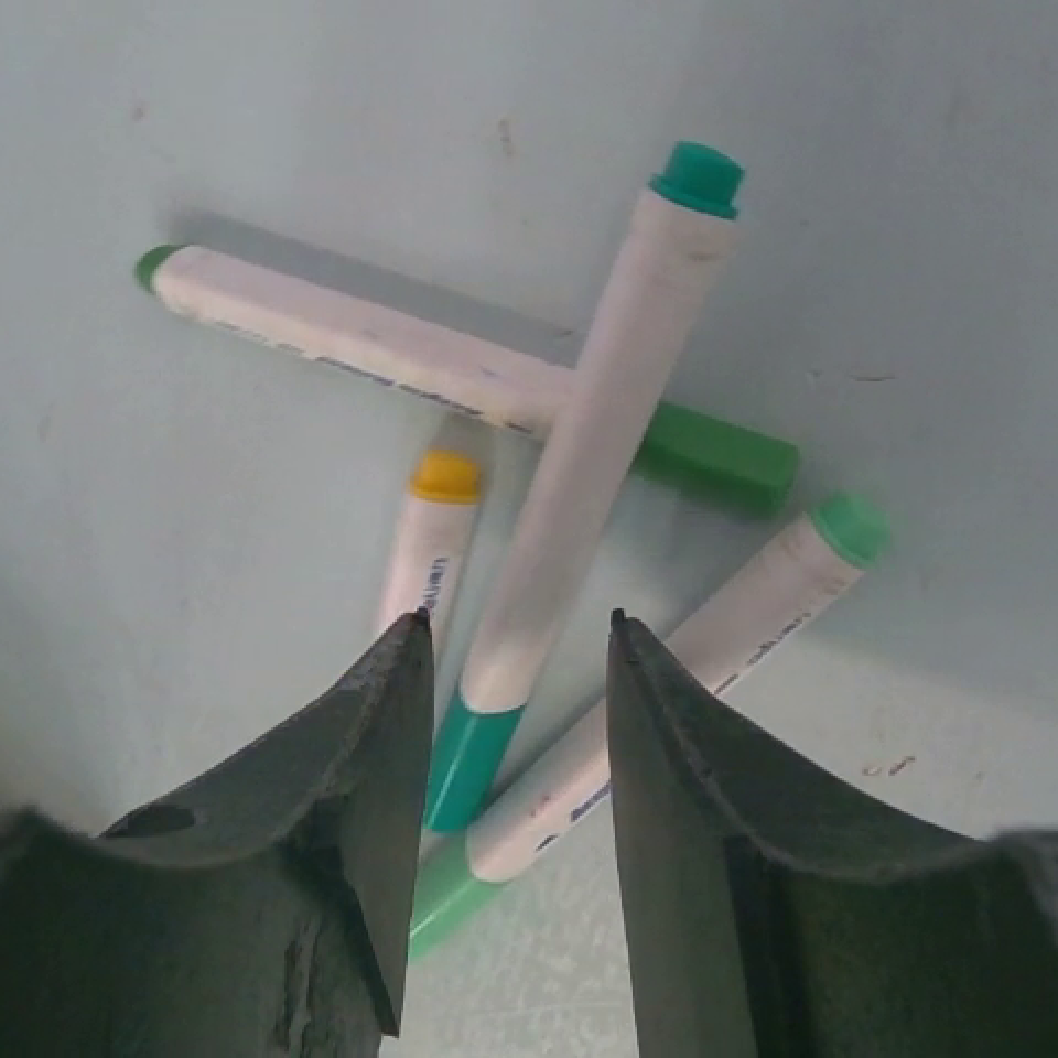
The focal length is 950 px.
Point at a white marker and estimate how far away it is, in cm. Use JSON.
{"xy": [446, 483], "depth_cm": 16.1}
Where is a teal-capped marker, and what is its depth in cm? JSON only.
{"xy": [679, 243], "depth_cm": 12.3}
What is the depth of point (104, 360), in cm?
19.3
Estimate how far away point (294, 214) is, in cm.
17.2
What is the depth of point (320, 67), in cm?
16.5
